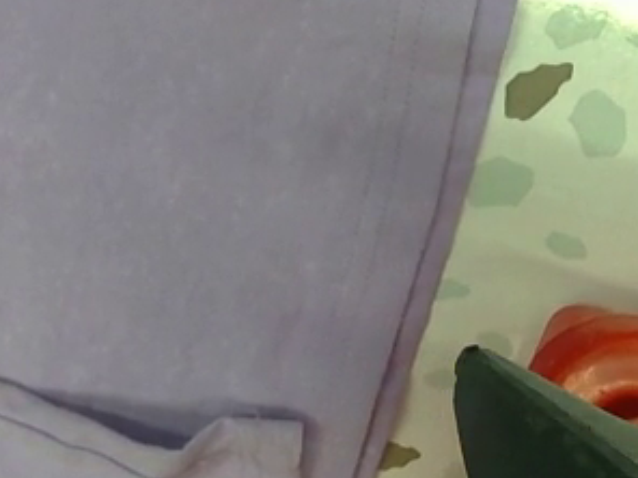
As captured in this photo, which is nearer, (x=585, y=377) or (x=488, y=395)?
(x=488, y=395)

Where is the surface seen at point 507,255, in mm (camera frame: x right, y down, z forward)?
(54, 5, 255)

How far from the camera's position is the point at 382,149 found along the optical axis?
25.1 centimetres

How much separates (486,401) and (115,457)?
0.184 m

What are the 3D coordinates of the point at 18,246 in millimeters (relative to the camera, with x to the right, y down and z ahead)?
(-99, 2, 269)

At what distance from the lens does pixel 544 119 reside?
245 millimetres

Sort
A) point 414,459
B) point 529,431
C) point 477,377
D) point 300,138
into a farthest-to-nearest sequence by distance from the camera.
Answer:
point 414,459 > point 300,138 > point 477,377 > point 529,431

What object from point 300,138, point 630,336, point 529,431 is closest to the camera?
point 529,431

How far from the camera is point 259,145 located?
0.254 metres

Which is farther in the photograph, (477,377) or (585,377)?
(585,377)

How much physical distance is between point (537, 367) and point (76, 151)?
15.2 cm

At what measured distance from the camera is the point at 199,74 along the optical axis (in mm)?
251

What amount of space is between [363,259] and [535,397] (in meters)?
0.142

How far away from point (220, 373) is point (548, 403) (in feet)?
0.557

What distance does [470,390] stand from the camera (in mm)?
143

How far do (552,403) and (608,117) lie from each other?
0.147m

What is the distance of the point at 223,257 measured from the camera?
0.263 metres

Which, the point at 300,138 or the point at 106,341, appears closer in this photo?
the point at 300,138

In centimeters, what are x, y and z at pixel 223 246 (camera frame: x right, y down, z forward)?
(-3.0, 0.2, 26.2)

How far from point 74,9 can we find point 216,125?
0.055 meters

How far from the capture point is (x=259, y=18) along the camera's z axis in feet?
0.806

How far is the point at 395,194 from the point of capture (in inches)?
9.99

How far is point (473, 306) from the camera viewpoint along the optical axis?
260 mm
